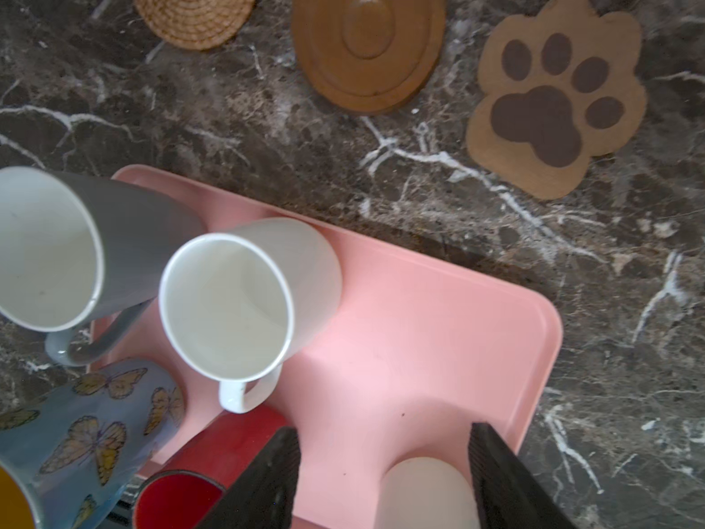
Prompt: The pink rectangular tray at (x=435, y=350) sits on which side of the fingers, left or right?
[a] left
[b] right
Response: b

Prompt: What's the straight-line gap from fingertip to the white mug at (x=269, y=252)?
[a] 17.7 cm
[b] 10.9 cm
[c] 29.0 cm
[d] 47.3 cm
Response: b

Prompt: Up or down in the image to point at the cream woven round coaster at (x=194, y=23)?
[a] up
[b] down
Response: a

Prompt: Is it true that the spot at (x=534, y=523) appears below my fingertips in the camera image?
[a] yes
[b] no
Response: a

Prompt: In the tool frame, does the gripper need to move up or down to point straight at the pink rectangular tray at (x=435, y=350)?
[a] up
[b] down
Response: b

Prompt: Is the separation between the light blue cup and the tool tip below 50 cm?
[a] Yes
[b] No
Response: a

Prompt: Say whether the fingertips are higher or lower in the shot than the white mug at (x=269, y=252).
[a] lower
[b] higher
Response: a

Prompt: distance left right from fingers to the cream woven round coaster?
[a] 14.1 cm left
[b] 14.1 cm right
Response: a

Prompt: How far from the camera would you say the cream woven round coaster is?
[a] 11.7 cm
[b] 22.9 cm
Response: b

